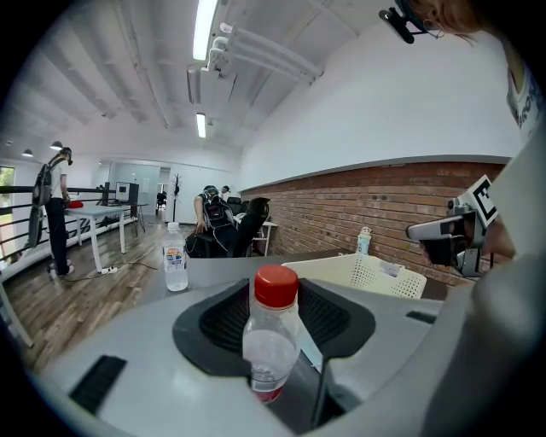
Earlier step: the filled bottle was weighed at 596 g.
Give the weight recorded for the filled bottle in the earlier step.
The filled bottle weighed 596 g.
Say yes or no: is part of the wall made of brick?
Yes, it is.
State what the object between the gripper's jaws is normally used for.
Holding drinks
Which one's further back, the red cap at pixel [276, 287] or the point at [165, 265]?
The point at [165, 265]
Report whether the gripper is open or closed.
The gripper is open around the bottle.
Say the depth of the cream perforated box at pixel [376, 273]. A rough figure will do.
36cm
